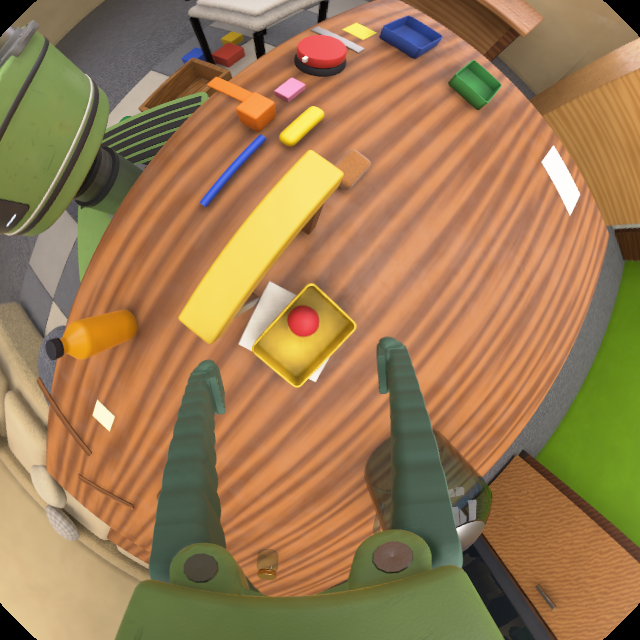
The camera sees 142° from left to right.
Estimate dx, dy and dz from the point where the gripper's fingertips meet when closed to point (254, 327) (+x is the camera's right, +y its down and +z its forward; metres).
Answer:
(-0.091, -0.033, 0.194)

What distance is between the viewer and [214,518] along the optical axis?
0.223 feet

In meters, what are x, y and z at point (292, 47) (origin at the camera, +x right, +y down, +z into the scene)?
(-0.060, -0.597, 0.334)

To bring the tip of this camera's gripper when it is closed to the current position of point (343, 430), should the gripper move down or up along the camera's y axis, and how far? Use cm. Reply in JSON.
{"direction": "down", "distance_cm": 17.1}

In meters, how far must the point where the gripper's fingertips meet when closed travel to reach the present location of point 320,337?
0.20

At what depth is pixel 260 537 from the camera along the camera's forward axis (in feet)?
1.68

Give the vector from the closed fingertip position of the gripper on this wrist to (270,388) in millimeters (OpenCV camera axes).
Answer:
(-69, 77, 216)

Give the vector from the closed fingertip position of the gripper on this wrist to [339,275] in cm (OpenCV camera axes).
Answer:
(5.2, -12.0, 19.6)

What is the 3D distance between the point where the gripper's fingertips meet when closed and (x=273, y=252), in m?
0.11

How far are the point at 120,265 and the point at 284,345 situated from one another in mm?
357

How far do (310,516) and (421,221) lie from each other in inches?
27.63

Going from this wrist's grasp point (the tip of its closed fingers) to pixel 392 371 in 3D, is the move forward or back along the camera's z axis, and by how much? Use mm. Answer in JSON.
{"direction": "back", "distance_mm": 65}

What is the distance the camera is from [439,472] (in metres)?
0.07

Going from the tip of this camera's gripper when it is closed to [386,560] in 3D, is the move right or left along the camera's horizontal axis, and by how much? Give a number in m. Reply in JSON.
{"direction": "right", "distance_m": 0.034}

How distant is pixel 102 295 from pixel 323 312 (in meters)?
0.45

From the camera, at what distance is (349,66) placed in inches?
13.94

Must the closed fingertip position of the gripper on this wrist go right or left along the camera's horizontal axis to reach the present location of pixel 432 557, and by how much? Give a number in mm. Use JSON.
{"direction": "right", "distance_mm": 47}

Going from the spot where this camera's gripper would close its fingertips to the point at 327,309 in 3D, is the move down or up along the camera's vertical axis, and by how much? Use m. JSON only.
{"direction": "up", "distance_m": 0.063}

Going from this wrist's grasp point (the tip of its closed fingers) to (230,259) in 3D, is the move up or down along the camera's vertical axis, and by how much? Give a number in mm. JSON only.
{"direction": "up", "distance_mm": 100}

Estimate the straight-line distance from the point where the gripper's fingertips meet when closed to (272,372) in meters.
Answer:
0.23
